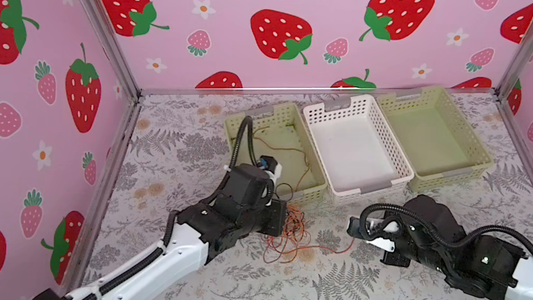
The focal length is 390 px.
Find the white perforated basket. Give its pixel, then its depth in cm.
(352, 144), 109.0 cm
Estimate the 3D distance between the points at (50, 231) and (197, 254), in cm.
54.2
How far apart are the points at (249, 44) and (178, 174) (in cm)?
42.3
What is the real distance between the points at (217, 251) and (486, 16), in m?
0.941
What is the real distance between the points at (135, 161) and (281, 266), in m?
0.505
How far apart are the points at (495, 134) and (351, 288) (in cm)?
63.5
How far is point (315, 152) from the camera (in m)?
0.991
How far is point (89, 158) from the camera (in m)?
1.020
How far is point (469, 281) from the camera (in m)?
0.539
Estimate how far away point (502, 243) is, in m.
0.556
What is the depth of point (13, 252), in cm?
73.5
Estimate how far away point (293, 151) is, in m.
1.087
